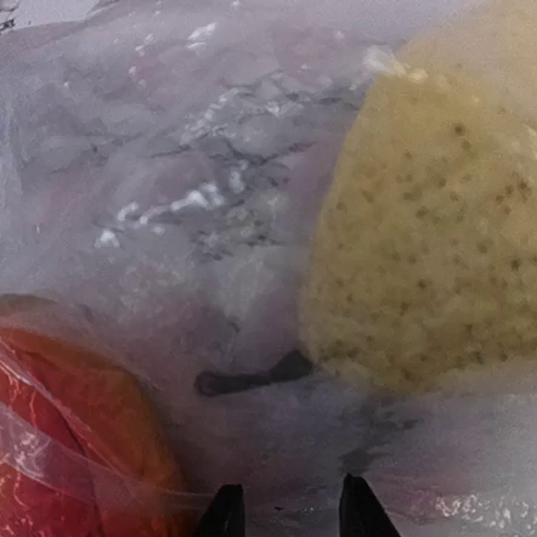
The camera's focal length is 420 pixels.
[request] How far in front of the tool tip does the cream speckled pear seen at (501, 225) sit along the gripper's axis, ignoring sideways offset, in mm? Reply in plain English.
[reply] The approach-axis offset between the TCP and the cream speckled pear seen at (501, 225) is 36mm.
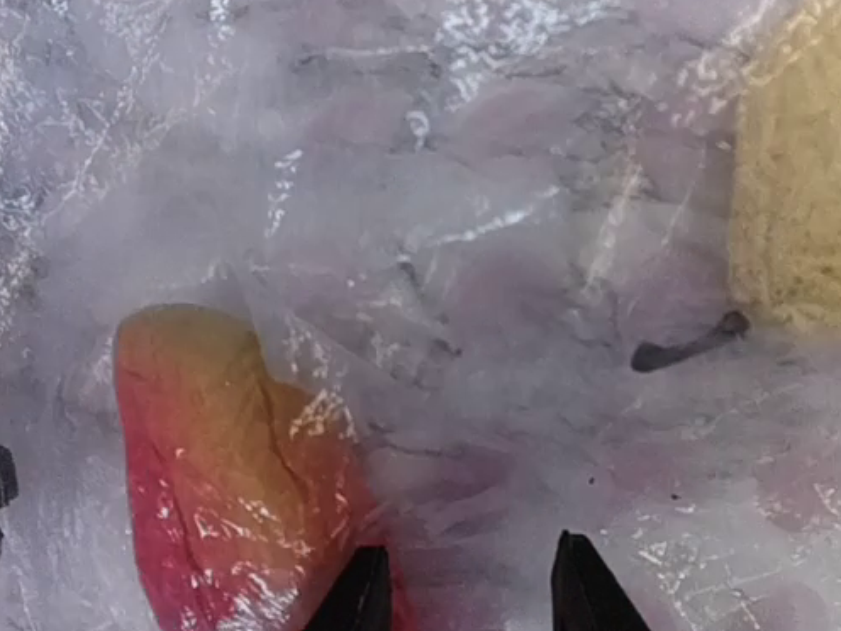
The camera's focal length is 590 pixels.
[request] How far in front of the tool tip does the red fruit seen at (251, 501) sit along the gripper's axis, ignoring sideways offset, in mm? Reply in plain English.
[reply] The approach-axis offset between the TCP and the red fruit seen at (251, 501) is 11mm.
